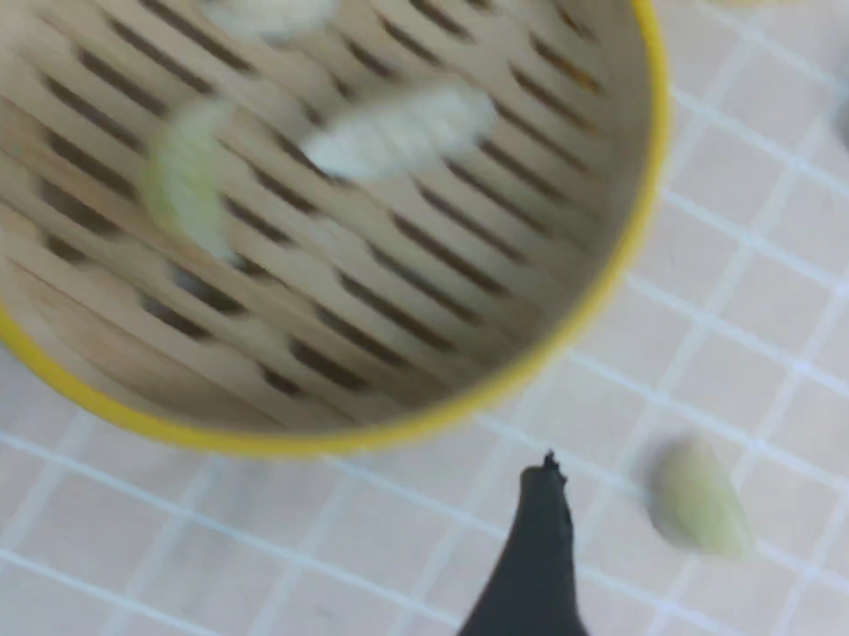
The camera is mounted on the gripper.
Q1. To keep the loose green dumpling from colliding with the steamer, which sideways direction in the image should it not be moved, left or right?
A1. left

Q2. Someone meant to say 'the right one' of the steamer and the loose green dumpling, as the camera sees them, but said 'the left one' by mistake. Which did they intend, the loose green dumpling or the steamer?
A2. the loose green dumpling

